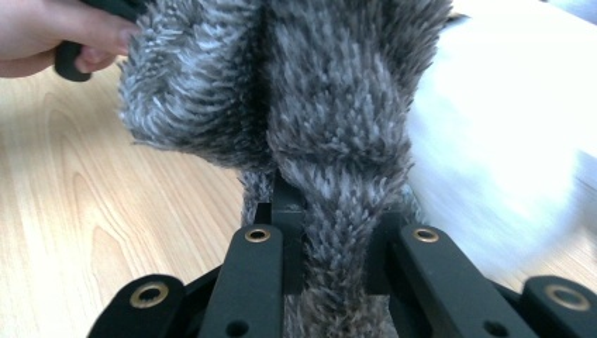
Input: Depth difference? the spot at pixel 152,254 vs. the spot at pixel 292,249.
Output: 5.2 inches
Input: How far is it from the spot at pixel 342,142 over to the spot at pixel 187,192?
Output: 7.5 inches
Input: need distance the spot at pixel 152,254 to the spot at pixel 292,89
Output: 7.4 inches
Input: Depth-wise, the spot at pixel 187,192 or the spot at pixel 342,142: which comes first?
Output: The spot at pixel 342,142
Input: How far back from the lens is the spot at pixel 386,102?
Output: 2.7 inches
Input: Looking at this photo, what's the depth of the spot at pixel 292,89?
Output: 2.8 inches
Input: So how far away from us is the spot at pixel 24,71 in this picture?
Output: 8.2 inches
